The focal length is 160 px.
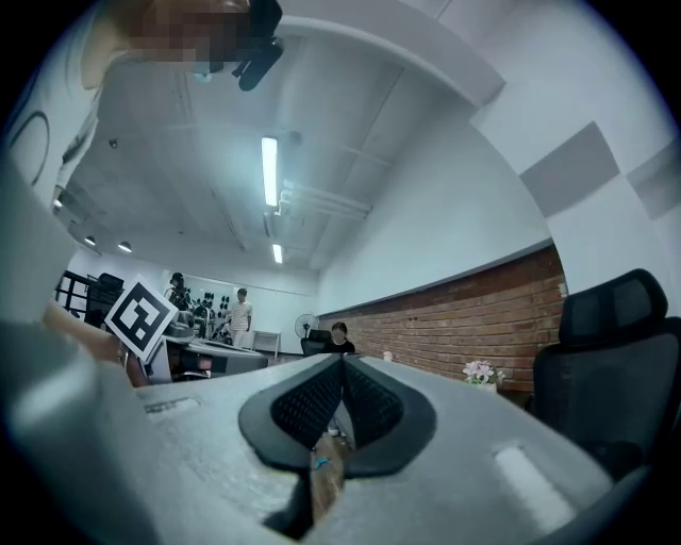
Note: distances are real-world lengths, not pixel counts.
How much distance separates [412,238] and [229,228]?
14.489 feet

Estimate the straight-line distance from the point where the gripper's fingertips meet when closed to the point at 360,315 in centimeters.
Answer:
236.5

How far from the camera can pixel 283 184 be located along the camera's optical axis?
2055mm

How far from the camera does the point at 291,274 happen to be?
5.15 m

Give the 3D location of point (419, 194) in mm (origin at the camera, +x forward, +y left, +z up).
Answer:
(1291, -718, 720)

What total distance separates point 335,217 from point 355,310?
1.79m

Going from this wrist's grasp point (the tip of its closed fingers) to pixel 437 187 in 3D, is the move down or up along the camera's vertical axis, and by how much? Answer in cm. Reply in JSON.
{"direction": "up", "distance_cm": 73.2}

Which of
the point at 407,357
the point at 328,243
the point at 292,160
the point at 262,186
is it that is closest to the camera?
the point at 407,357

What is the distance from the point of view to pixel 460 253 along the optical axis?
2.783 ft

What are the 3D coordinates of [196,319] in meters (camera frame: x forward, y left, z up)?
(3.724, 4.373, -1.423)

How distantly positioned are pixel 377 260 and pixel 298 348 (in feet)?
13.81

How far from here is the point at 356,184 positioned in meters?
2.29

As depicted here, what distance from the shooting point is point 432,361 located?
100.3 centimetres

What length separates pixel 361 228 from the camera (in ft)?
8.72

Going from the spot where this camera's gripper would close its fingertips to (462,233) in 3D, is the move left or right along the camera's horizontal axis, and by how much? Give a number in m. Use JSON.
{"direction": "right", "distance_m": 0.762}

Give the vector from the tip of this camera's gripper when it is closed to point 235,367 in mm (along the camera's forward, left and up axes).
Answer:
(42, 115, -57)

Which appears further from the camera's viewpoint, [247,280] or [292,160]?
[247,280]

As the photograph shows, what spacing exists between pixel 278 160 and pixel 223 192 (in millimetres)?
1653

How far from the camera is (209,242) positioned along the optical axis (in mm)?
4391

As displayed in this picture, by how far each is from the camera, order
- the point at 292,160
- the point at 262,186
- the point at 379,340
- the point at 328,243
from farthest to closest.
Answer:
the point at 328,243 > the point at 262,186 > the point at 292,160 > the point at 379,340

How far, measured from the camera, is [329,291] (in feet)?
13.23

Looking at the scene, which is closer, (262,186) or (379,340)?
(379,340)

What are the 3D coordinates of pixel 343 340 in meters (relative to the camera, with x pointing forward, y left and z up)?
(1.738, -0.020, -0.769)

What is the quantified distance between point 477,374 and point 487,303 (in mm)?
424

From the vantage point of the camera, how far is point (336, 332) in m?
1.74

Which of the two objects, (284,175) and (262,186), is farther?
(262,186)

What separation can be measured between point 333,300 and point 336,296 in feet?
0.74
